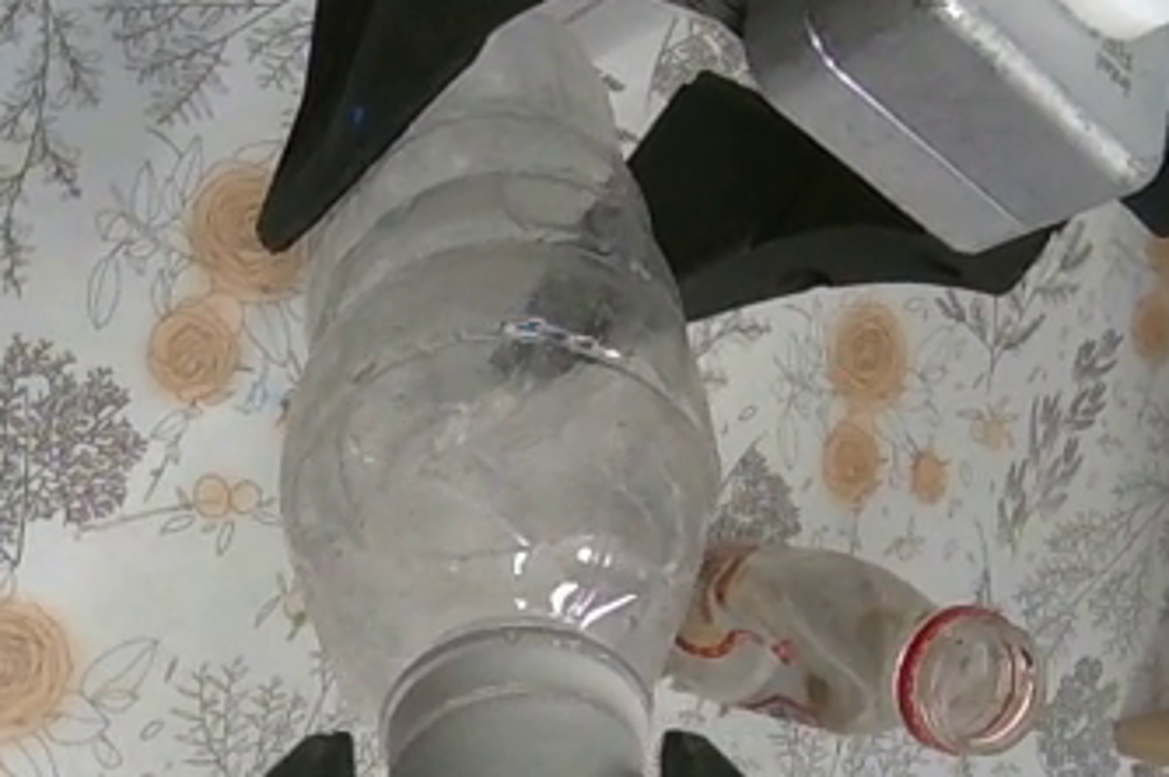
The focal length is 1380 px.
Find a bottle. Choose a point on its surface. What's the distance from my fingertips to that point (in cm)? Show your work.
Where the fingertips would meet: pixel (503, 766), depth ≈ 14.9 cm
Bottle: pixel (502, 449), depth ≈ 17.1 cm
Ahead = object depth - fingertip depth = 17.1 - 14.9 = 2.2 cm
Right of the fingertips ≈ 0.0 cm
Down from the fingertips ≈ -3.6 cm
Straight-line distance = √(ahead² + right² + down²) = √(2.2² + 0.0² + (-3.6)²) = 4.2 cm
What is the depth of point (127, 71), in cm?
39.0
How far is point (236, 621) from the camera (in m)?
0.417
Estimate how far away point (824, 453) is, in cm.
51.3
